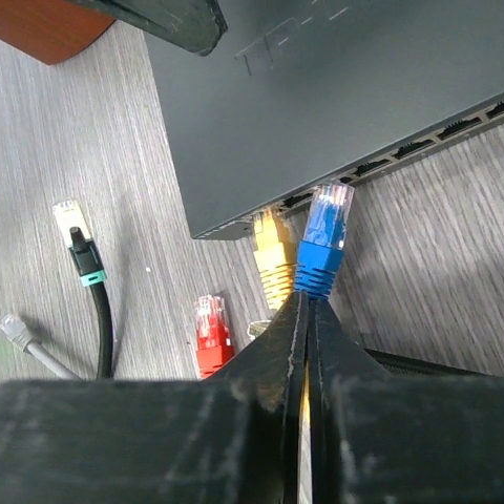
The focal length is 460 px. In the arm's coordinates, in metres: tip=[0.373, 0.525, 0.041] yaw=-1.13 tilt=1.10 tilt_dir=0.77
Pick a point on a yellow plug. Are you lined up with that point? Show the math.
Yellow plug: at (276, 247)
Spot straight below the gripper: (339, 305)
Error right in the picture ≈ -0.013 m
Error up in the picture ≈ 0.021 m
Picture right, in the arm's axes = (cos(yaw), sin(yaw)) = (cos(-1.13), sin(-1.13)) = (0.427, -0.904)
Picture up, in the arm's axes = (-sin(yaw), cos(yaw)) = (0.904, 0.427)
Move = error right × picture right + error up × picture up = -0.013 × (0.427, -0.904) + 0.021 × (0.904, 0.427) = (0.013, 0.021) m
Goal = tip + move = (0.373, 0.525) + (0.013, 0.021) = (0.386, 0.546) m
Length of the move = √(0.013² + 0.021²) = 0.025 m
Lined up (within 0.02 m)? 0.025 ≥ 0.02, so no
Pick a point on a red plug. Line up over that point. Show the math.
Red plug: at (214, 343)
Spot straight below the gripper: (339, 305)
Error right in the picture ≈ -0.056 m
Error up in the picture ≈ -0.016 m
Picture right, in the arm's axes = (cos(yaw), sin(yaw)) = (cos(-1.13), sin(-1.13)) = (0.427, -0.904)
Picture up, in the arm's axes = (-sin(yaw), cos(yaw)) = (0.904, 0.427)
Move = error right × picture right + error up × picture up = -0.056 × (0.427, -0.904) + (-0.016) × (0.904, 0.427) = (-0.038, 0.044) m
Goal = tip + move = (0.373, 0.525) + (-0.038, 0.044) = (0.335, 0.569) m
Length of the move = √((-0.038)² + 0.044²) = 0.058 m
Already lined up (within 0.02 m)? 0.058 ≥ 0.02, so no
